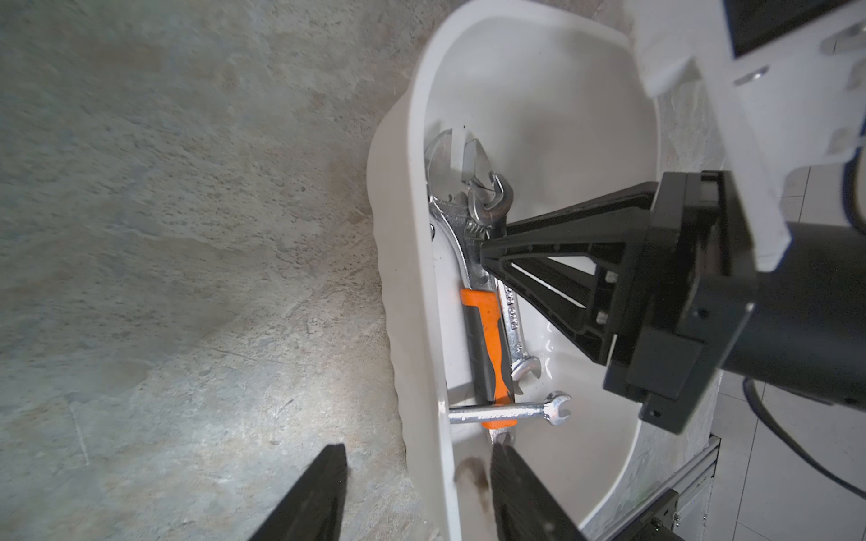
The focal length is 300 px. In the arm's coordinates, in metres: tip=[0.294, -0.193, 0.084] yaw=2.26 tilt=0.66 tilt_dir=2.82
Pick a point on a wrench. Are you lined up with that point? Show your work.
Wrench: at (473, 414)
Going straight down, the gripper lands at: (347, 364)
Gap right in the image ≈ 0.074 m
Gap up in the image ≈ -0.044 m
Image right, in the arm's axes = (cos(yaw), sin(yaw)) = (cos(2.26), sin(2.26)) = (-0.636, 0.772)
Image up, in the arm's axes = (-sin(yaw), cos(yaw)) = (-0.772, -0.636)
Move = gap right × image right + gap up × image up = 0.074 × (-0.636, 0.772) + (-0.044) × (-0.772, -0.636) = (-0.013, 0.085) m
New position = tip + move = (0.294, -0.193) + (-0.013, 0.085) = (0.281, -0.108) m
Distance to move = √((-0.013)² + 0.085²) = 0.086 m
Lined up (within 0.02 m)? 0.086 ≥ 0.02, so no
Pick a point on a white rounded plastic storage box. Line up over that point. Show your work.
White rounded plastic storage box: at (524, 77)
Going straight down, the gripper lands at: (347, 364)
Gap right in the image ≈ 0.082 m
Gap up in the image ≈ 0.132 m
Image right, in the arm's axes = (cos(yaw), sin(yaw)) = (cos(2.26), sin(2.26)) = (-0.636, 0.772)
Image up, in the arm's axes = (-sin(yaw), cos(yaw)) = (-0.772, -0.636)
Move = gap right × image right + gap up × image up = 0.082 × (-0.636, 0.772) + 0.132 × (-0.772, -0.636) = (-0.154, -0.021) m
New position = tip + move = (0.294, -0.193) + (-0.154, -0.021) = (0.140, -0.214) m
Distance to move = √((-0.154)² + (-0.021)²) = 0.155 m
Lined up before moving (within 0.02 m)? 0.155 ≥ 0.02, so no
